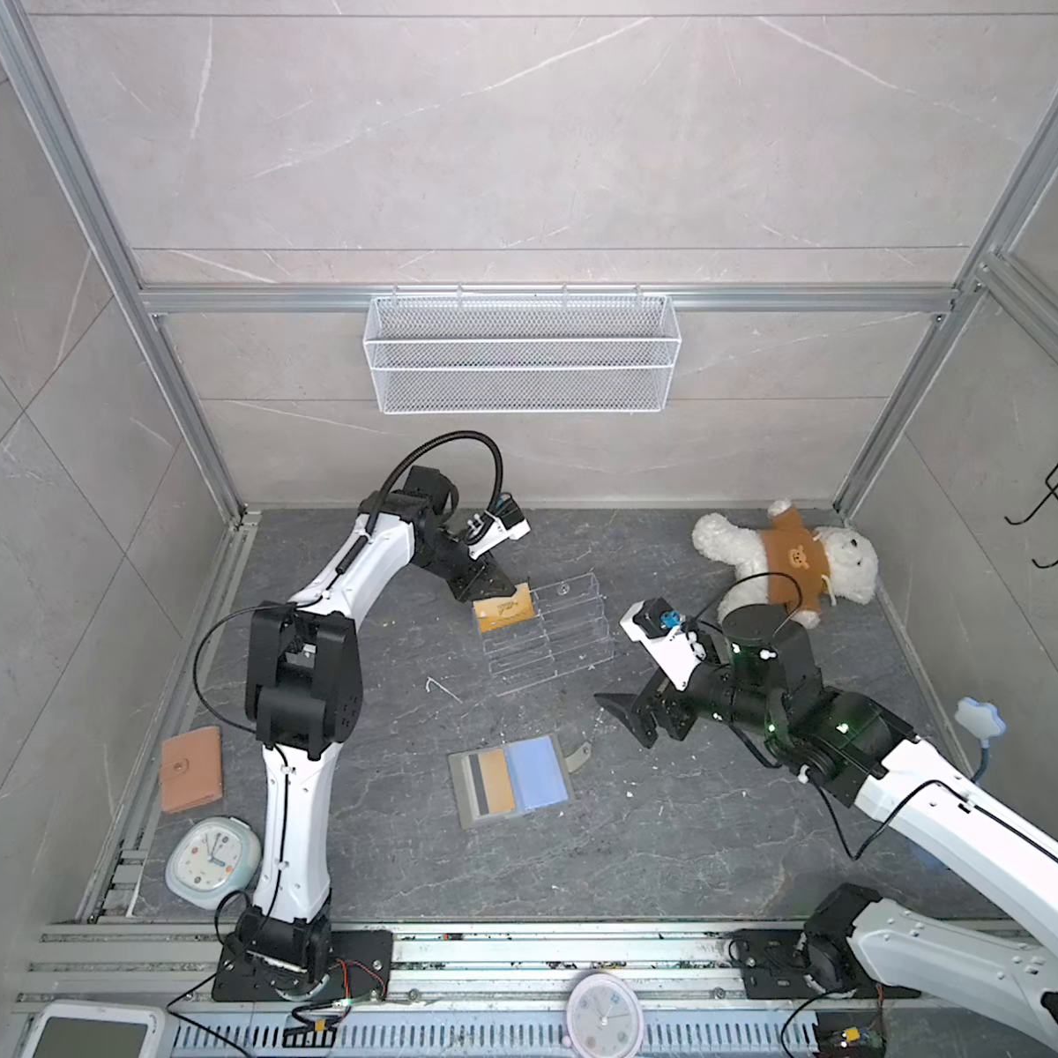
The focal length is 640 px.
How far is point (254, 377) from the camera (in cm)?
105.5
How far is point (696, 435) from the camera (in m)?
1.150
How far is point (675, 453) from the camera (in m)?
1.183
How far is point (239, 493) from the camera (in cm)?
124.0
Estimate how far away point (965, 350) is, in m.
0.977
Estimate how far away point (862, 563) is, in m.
1.061
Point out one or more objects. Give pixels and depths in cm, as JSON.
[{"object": "clear acrylic organizer", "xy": [569, 629], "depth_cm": 101.9}, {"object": "brown leather pouch", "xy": [192, 759], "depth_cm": 89.5}, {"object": "round white clock", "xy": [604, 1015], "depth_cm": 70.0}, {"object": "white wire mesh basket", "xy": [447, 362], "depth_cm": 90.0}]
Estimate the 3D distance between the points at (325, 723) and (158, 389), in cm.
72.3
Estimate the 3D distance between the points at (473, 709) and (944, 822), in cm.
62.3
